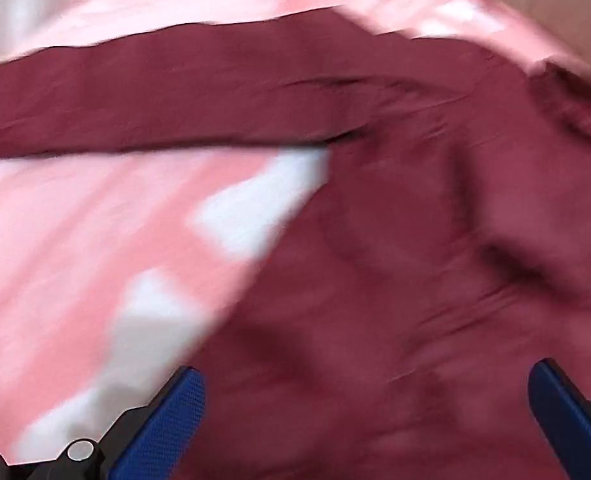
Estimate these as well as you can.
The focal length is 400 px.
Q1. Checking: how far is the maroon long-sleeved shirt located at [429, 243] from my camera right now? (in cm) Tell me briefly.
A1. The maroon long-sleeved shirt located at [429, 243] sits 20.5 centimeters from the camera.

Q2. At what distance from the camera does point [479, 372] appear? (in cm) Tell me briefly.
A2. Point [479, 372] is at a depth of 15.9 centimeters.

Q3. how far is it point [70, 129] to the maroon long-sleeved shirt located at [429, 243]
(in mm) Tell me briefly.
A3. distance from point [70, 129] to the maroon long-sleeved shirt located at [429, 243] is roughly 241 millimeters

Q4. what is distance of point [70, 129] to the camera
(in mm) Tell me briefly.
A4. Point [70, 129] lies at roughly 228 millimeters from the camera.

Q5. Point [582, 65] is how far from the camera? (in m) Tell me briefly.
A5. Looking through the camera, point [582, 65] is about 0.470 meters away.

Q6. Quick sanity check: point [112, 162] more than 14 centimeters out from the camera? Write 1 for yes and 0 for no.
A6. 1

